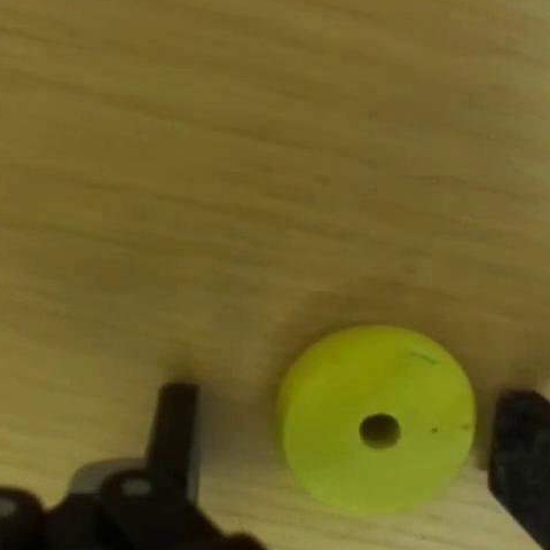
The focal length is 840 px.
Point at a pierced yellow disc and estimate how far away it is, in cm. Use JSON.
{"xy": [348, 416], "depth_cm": 15.4}
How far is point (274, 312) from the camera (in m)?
0.158
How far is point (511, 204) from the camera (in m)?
0.148
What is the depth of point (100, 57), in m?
0.140
